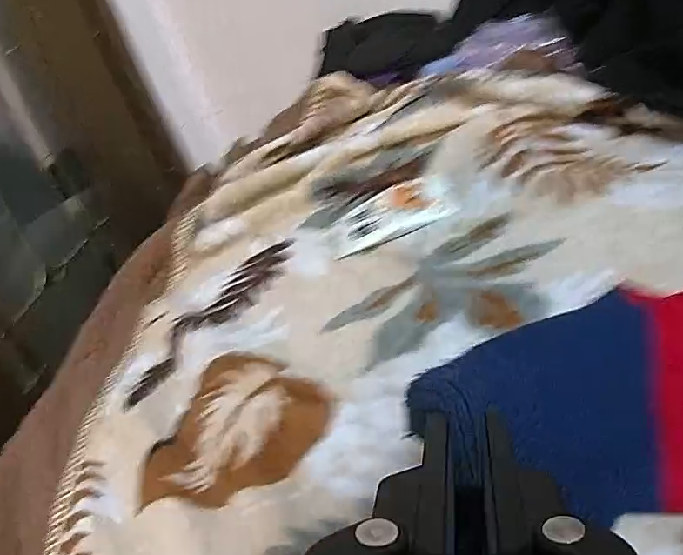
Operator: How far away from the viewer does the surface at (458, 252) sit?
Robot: Approx. 38.5 centimeters
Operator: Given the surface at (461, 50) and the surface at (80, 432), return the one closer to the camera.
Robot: The surface at (80, 432)
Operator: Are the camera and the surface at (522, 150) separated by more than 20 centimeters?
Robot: Yes
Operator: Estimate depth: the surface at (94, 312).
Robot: Approx. 54.6 centimeters
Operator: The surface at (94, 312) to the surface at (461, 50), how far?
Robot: Approx. 55.0 centimeters
